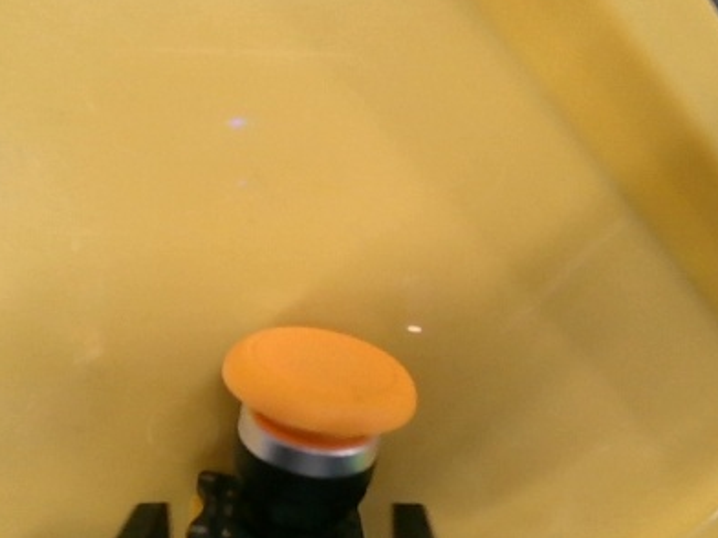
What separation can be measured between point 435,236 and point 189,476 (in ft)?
0.260

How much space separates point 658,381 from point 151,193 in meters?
0.126

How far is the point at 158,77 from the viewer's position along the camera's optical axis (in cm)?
14.1

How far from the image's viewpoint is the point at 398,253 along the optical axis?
0.514 feet

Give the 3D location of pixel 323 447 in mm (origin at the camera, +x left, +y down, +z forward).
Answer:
(7, 33, 129)

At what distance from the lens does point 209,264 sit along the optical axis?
0.151 metres

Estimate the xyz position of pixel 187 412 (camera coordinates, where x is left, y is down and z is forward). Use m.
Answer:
(0.039, 0.033, 0.158)

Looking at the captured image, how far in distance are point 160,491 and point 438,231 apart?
0.088 meters

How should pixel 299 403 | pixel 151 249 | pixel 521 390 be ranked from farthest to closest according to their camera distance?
pixel 521 390
pixel 151 249
pixel 299 403

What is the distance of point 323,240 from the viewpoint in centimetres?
15.4

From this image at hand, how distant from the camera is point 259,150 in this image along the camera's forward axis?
147 millimetres

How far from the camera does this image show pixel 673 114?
0.142 meters

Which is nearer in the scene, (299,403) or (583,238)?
(299,403)

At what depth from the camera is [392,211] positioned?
154 mm

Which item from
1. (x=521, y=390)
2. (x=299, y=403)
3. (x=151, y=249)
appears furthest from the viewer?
(x=521, y=390)

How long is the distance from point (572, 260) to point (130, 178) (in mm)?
98

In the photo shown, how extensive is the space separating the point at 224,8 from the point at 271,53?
0.50 inches

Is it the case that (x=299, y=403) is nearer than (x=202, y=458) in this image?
Yes

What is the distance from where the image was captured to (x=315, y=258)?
0.506ft

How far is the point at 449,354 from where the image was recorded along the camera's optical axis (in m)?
0.164

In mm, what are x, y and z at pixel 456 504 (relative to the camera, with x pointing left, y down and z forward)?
(-24, 58, 174)

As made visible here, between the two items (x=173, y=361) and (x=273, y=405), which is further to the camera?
(x=173, y=361)

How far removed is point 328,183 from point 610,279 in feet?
0.225
